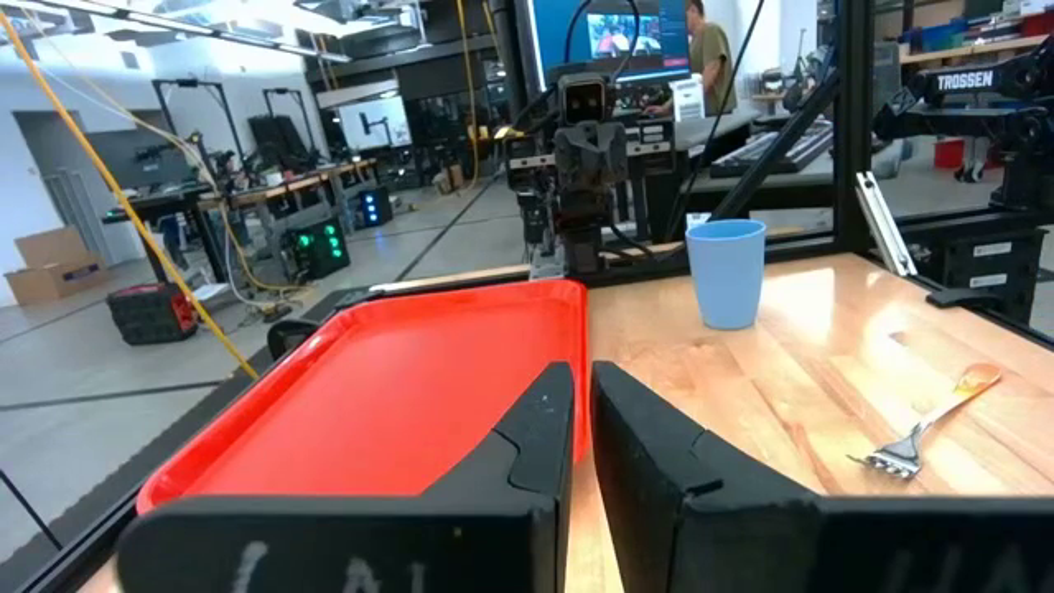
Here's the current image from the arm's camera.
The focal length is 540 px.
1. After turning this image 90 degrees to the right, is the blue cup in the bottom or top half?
Bottom
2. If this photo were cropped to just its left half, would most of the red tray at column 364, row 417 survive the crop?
Yes
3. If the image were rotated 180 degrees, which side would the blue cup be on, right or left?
Left
